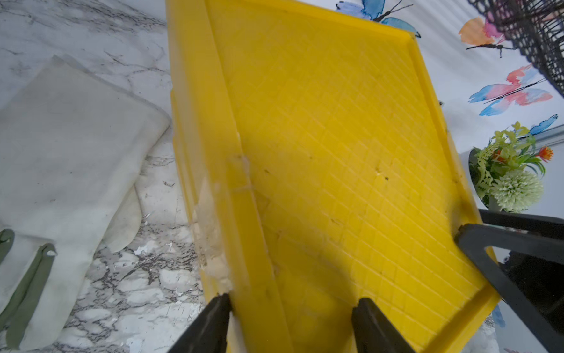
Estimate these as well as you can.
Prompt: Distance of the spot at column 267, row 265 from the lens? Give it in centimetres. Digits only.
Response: 7.2

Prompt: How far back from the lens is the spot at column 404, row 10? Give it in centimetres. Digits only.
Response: 29.6

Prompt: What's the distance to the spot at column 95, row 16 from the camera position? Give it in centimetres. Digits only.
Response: 29.6

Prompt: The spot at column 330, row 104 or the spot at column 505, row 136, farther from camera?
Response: spot at column 505, row 136

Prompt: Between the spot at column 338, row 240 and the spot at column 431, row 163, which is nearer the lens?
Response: spot at column 338, row 240

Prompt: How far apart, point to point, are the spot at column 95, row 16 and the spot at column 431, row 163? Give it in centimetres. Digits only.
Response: 42.0

